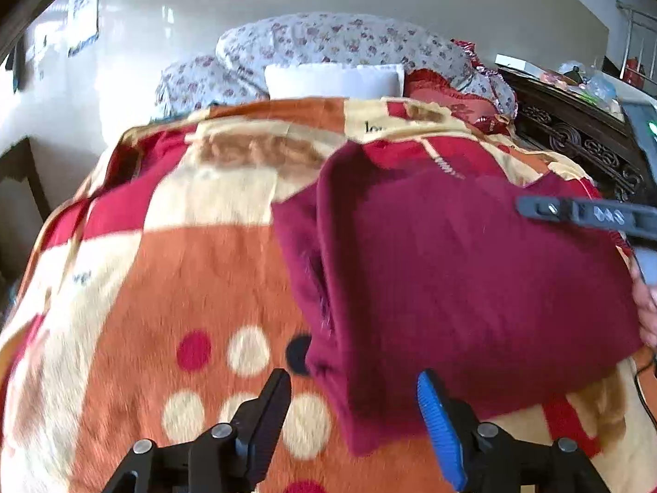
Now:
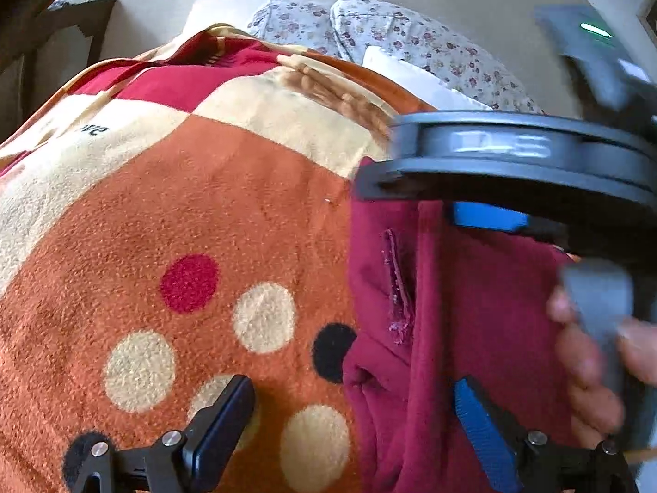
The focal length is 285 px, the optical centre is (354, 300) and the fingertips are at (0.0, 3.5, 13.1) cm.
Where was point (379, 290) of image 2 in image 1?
[313, 299]
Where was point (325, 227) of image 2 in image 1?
[267, 268]
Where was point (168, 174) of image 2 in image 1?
[149, 285]
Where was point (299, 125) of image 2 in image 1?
[220, 198]
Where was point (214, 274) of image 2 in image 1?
[207, 337]
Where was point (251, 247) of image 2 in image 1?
[223, 307]
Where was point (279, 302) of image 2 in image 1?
[254, 336]
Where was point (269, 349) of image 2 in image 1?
[258, 370]
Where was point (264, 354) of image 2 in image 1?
[255, 374]
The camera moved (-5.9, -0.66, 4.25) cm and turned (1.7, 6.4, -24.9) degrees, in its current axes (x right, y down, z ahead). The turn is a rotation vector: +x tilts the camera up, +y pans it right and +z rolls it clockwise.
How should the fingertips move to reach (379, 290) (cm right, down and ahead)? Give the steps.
Match in image 1: (313, 299)
Lens distortion: small
Without the rotation = (313, 299) rotated by (-1.7, -6.4, 24.9) degrees = (283, 283)
Shift in x = 283 - 379 = -96 px
Pixels from centre = 283 - 354 = -71 px
Depth = (focal length * move right - pixels from centre * move ahead) / shift = (285 * (-5.9) - (-71) * 4.25) / (-96) = (-1681.5 - (-301.75)) / (-96) = -1379.75 / (-96) = 14.4 cm
Right of the camera = (x - centre x) * depth / focal length = (379 - 354) * 14.4 / 285 = 1.3 cm
Down from the camera = (y - centre y) * depth / focal length = (290 - 300) * 14.4 / 285 = -0.5 cm
From the fingertips = (right, down, depth) - fingertips = (1.3, -0.5, 14.4) - (0.0, 3.5, 13.1) = (1.3, -4.0, 1.3) cm
Between the fingers? no
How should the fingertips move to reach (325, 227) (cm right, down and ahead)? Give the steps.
Match in image 1: (267, 268)
Lens distortion: small
Without the rotation = (267, 268) rotated by (-1.7, -6.4, 24.9) degrees = (253, 234)
Shift in x = 253 - 325 = -72 px
Pixels from centre = 253 - 354 = -101 px
Depth = (focal length * move right - pixels from centre * move ahead) / shift = (285 * (-5.9) - (-101) * 4.25) / (-72) = (-1681.5 - (-429.25)) / (-72) = -1252.25 / (-72) = 17.4 cm
Right of the camera ~ -1.9 cm
Down from the camera ~ -4.6 cm
From the fingertips = (right, down, depth) - fingertips = (-1.9, -4.6, 17.4) - (0.0, 3.5, 13.1) = (-1.9, -8.1, 4.3) cm
Between the fingers? no
